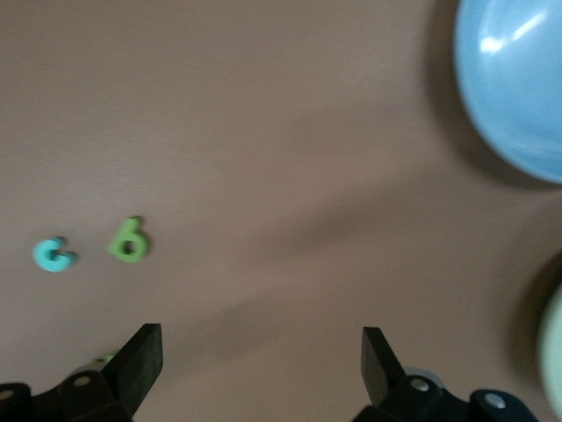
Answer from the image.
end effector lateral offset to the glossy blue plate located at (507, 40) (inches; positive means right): 6.8
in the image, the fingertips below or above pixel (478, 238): below
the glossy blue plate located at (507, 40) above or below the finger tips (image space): above
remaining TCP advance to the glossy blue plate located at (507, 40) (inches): 3.8
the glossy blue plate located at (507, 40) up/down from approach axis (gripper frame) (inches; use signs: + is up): 7.1
